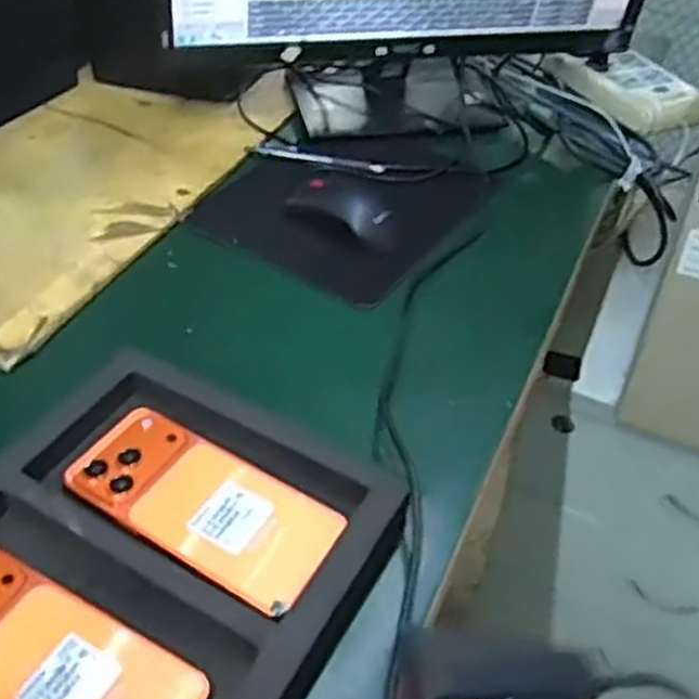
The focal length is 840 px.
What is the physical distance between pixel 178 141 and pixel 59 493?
455mm

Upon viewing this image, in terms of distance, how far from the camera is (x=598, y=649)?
1016mm

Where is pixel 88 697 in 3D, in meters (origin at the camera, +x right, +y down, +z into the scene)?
(-0.128, 0.169, 0.411)

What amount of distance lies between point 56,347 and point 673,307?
0.486 m

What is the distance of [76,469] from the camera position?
0.509m

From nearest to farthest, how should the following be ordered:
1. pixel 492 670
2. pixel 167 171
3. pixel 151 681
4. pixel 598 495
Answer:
pixel 492 670 → pixel 151 681 → pixel 167 171 → pixel 598 495

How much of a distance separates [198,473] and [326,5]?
52.2 cm

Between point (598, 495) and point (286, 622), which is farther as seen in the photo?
point (598, 495)

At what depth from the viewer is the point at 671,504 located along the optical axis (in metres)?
0.876

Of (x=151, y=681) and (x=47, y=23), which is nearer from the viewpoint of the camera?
(x=151, y=681)

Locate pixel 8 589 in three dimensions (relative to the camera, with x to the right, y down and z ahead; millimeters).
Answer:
(-184, 128, 447)

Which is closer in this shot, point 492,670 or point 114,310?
point 492,670

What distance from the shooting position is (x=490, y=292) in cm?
68.7

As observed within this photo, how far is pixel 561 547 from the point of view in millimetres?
991

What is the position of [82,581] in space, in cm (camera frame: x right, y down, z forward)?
(-14.4, 12.5, 45.3)

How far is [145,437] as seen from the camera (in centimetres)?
53.0

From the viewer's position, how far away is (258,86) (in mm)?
924

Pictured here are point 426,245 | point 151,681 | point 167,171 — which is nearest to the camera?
point 151,681

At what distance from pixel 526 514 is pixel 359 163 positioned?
479mm

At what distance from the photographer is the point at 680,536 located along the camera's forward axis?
0.908m

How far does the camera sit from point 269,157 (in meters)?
0.807

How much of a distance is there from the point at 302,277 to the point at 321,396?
0.436 ft

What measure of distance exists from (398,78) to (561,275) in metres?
0.352
